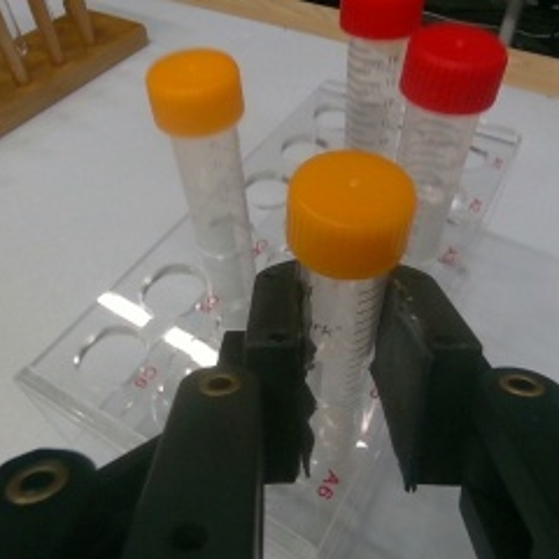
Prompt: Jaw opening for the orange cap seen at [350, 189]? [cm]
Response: 1.6 cm.

